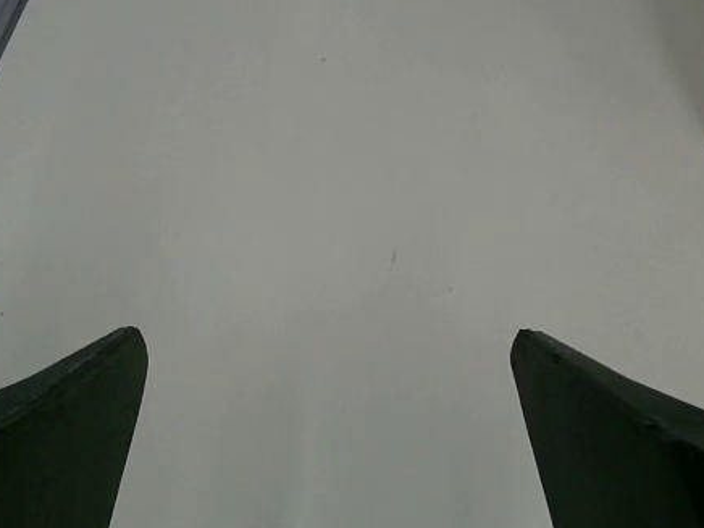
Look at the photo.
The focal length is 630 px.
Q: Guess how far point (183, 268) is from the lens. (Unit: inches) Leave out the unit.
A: 17
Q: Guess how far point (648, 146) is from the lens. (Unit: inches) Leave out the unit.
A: 22
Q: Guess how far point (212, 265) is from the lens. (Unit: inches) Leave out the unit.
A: 17
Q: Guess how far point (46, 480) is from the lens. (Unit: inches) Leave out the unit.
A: 4
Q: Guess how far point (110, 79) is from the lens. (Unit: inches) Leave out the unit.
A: 20
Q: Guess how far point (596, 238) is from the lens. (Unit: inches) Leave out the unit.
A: 20
